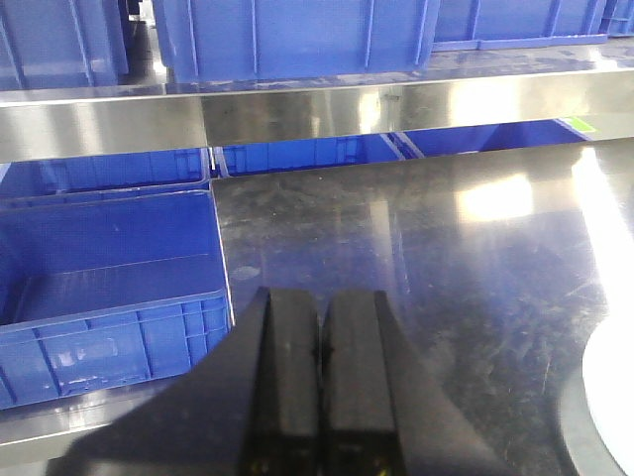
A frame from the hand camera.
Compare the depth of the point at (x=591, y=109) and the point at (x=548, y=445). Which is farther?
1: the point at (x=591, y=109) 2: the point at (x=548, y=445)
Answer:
1
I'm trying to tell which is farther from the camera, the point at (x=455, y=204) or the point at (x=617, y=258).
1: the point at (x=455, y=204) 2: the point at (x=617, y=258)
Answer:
1
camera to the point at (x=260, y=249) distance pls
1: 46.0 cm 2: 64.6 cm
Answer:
1
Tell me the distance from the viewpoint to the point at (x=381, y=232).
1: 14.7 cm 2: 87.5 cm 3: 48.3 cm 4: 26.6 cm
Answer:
3
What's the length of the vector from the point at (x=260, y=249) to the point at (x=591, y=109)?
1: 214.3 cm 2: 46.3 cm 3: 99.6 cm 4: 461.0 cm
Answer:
2
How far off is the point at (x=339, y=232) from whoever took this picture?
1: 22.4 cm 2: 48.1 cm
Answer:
2
